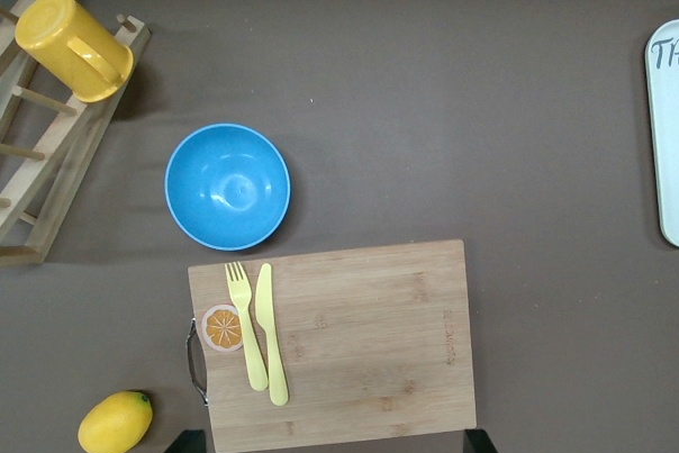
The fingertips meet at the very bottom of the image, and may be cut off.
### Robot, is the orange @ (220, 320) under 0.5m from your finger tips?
yes

